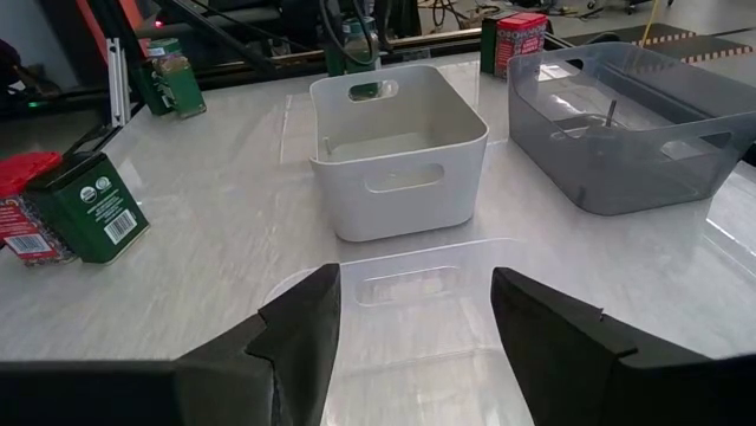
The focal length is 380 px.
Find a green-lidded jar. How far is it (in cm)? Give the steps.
Location: (79, 195)
Endpoints: (59, 166), (117, 254)
Span in pixels = √((117 - 59)² + (254 - 166)²) = 105 px
Real span ≈ 8.6 cm
Distance from the camera = focal length · real span / span in pixels = 380 · 8.6 / 105 = 31.1 cm
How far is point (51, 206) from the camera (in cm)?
29.9
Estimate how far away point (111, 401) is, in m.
0.034
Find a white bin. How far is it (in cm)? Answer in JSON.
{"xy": [397, 163], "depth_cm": 27.6}
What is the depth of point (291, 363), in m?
0.064
